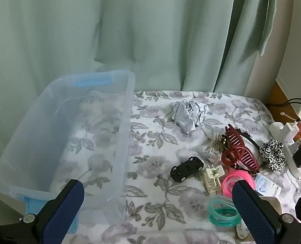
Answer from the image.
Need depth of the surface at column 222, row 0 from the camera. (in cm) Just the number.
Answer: 33.3
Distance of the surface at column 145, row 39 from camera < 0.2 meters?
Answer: Nope.
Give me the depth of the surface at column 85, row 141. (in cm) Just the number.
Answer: 44.2
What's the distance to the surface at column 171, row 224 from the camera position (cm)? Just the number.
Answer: 27.9
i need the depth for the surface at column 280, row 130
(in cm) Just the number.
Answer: 40.5
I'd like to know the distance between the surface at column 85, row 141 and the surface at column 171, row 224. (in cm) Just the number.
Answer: 29.9
